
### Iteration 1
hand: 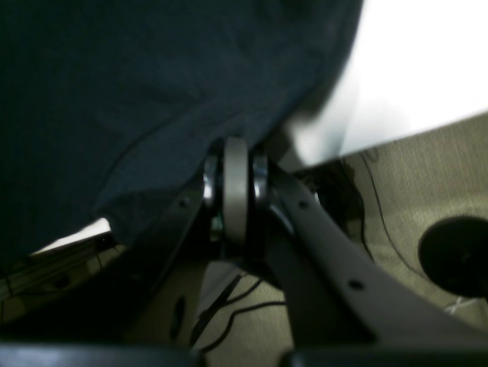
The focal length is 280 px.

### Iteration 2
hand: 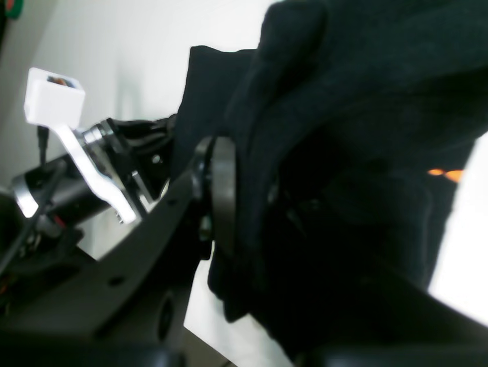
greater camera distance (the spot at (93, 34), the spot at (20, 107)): spot at (20, 107)
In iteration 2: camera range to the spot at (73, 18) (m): 0.442
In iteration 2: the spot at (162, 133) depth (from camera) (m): 0.269
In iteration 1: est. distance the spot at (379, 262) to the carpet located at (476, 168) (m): 0.356
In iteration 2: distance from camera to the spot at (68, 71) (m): 0.455
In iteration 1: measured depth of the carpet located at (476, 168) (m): 0.687
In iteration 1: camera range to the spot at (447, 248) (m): 0.732
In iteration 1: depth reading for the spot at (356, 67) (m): 0.132
